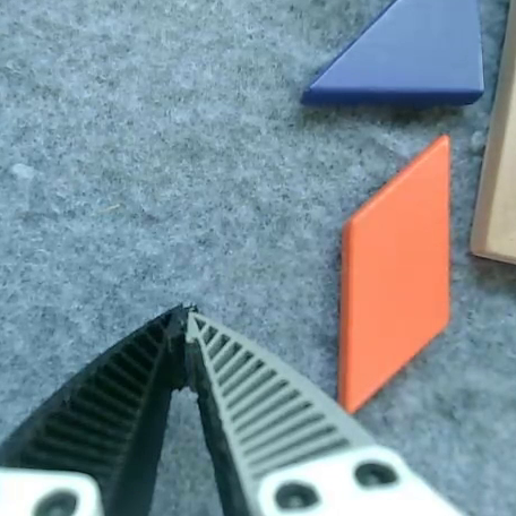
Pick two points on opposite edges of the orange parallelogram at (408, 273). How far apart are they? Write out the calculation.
True span: about 2.6 cm
Edges: (342, 272), (450, 275)
Apparent span = sqrt((450 - 342)^2 + (275 - 272)^2) = 108 px
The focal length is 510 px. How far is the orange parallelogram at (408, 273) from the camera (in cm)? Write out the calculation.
Depth = focal length * true span / apparent span = 510 * 2.6 / 108 = 12.3 cm
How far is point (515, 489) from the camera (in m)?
0.13
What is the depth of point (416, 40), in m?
0.13
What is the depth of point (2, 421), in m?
0.13
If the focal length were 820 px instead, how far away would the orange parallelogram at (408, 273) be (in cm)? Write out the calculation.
Depth = focal length * true span / apparent span = 820 * 2.6 / 108 = 19.7 cm
